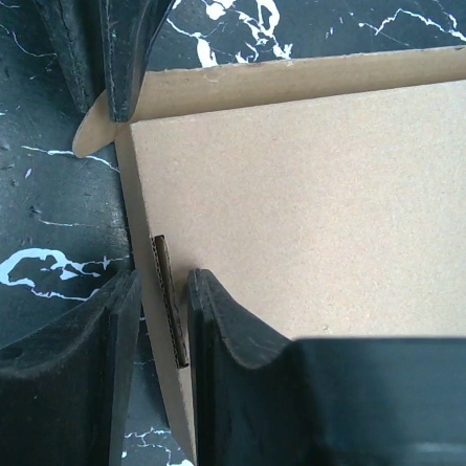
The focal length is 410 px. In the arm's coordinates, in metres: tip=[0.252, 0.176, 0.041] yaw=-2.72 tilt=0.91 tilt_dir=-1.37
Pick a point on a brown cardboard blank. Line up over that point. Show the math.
Brown cardboard blank: pixel (171, 93)
Where the gripper would land: (159, 279)
Offset right in the image ~ 0.006 m
Offset up in the image ~ 0.071 m
Image right, in the arm's axes = (cos(yaw), sin(yaw)) = (cos(-2.72), sin(-2.72)) = (-0.912, -0.409)
Image up, in the arm's axes = (-sin(yaw), cos(yaw)) = (0.409, -0.912)
Move = offset right * image right + offset up * image up = 0.006 * (-0.912, -0.409) + 0.071 * (0.409, -0.912) = (0.024, -0.067) m
Goal = tip + move = (0.252, 0.176) + (0.024, -0.067) = (0.276, 0.109) m
Distance to move = sqrt(0.024**2 + (-0.067)**2) = 0.071 m
Lined up before the move (within 0.02 m)? 0.071 >= 0.02, so no
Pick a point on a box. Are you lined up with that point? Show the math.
Box: pixel (340, 187)
Where the gripper would land: (159, 279)
Offset right in the image ~ 0.074 m
Offset up in the image ~ 0.035 m
Image right, in the arm's axes = (cos(yaw), sin(yaw)) = (cos(-2.72), sin(-2.72)) = (-0.912, -0.409)
Image up, in the arm's axes = (-sin(yaw), cos(yaw)) = (0.409, -0.912)
Move = offset right * image right + offset up * image up = 0.074 * (-0.912, -0.409) + 0.035 * (0.409, -0.912) = (-0.053, -0.062) m
Goal = tip + move = (0.252, 0.176) + (-0.053, -0.062) = (0.199, 0.114) m
Distance to move = sqrt((-0.053)**2 + (-0.062)**2) = 0.082 m
Lined up (within 0.02 m)? 0.082 >= 0.02, so no
